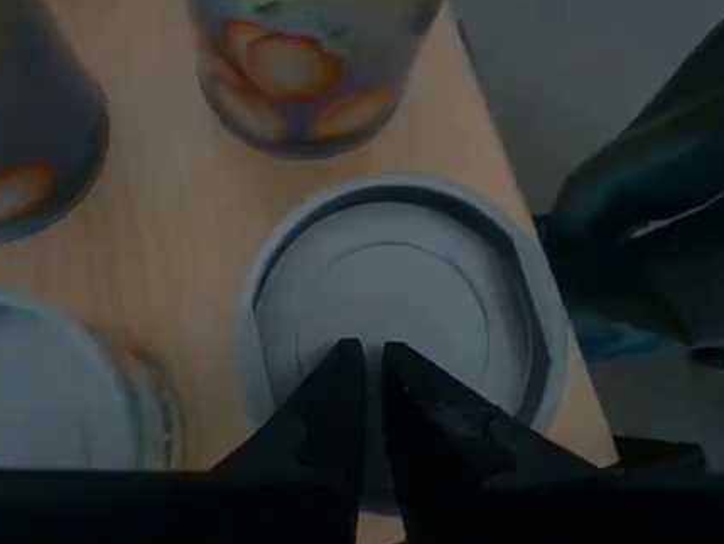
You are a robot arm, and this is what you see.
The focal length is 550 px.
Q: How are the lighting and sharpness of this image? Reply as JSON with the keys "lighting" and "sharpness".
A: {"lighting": "dim", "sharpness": "slightly blurry"}
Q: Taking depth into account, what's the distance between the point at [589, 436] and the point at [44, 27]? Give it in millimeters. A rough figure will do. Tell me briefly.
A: About 179 millimeters.
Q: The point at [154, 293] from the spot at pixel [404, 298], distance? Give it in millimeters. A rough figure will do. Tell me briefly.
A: approx 77 millimeters
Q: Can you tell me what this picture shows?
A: A dark gripper reaches over a round grey lid on a light wooden surface, with containers decorated with orange and red pictures nearby.
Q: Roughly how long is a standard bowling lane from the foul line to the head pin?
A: About 18 metres (60 feet)
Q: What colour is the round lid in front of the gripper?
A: Grey
